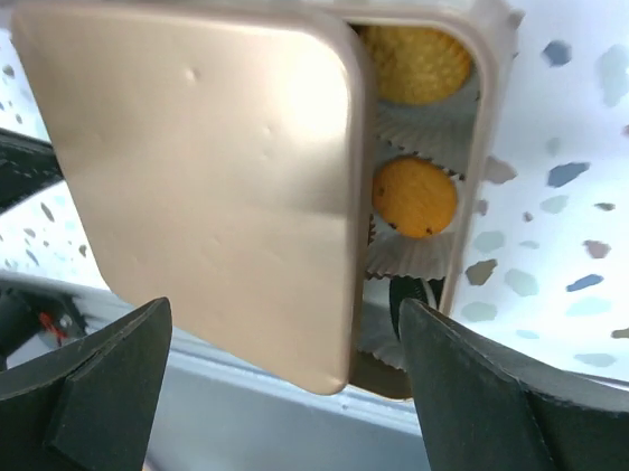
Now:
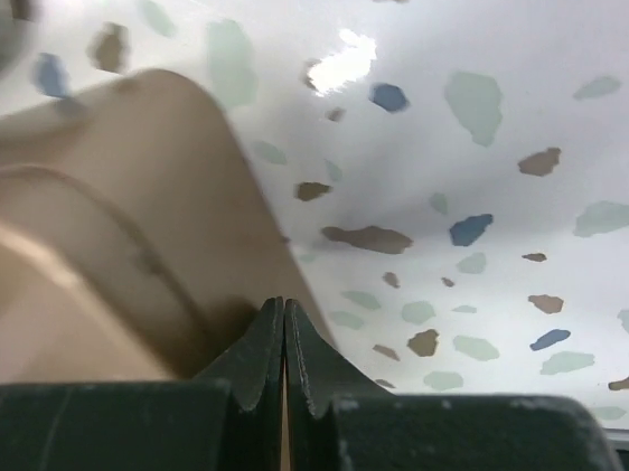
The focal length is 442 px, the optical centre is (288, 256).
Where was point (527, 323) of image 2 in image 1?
[573, 265]
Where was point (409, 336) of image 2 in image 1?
[471, 263]
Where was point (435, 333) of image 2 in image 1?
[494, 264]
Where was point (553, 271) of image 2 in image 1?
[615, 221]
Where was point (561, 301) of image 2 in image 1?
[609, 248]
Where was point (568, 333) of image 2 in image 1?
[601, 279]
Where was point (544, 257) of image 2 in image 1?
[613, 208]
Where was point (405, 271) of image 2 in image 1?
[497, 201]
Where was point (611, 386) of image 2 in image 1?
[614, 334]
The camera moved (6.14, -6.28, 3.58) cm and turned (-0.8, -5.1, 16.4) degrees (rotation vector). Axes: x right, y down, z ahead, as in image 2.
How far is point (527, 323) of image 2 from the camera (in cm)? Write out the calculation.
Same point in image 1: (573, 265)
Lens distortion: small
Without the rotation = (573, 265) rotated by (0.8, 5.1, -16.4) degrees = (621, 167)
Shift in y = 167 - 323 = -156 px
Pixels from centre = 167 - 256 = -89 px
Depth = (focal length · move down - pixels from centre · move ahead) / shift = (442 · (-6.28) - (-89) · 3.58) / (-156) = (-2775.76 - (-318.62)) / (-156) = -2457.14 / (-156) = 15.8 cm
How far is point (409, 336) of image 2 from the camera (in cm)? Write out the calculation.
Same point in image 1: (471, 263)
Lens distortion: small
Without the rotation = (471, 263) rotated by (0.8, 5.1, -16.4) degrees = (512, 197)
Shift in y = 197 - 336 = -139 px
Pixels from centre = 197 - 256 = -59 px
Depth = (focal length · move down - pixels from centre · move ahead) / shift = (442 · (-6.28) - (-59) · 3.58) / (-139) = (-2775.76 - (-211.22)) / (-139) = -2564.54 / (-139) = 18.4 cm
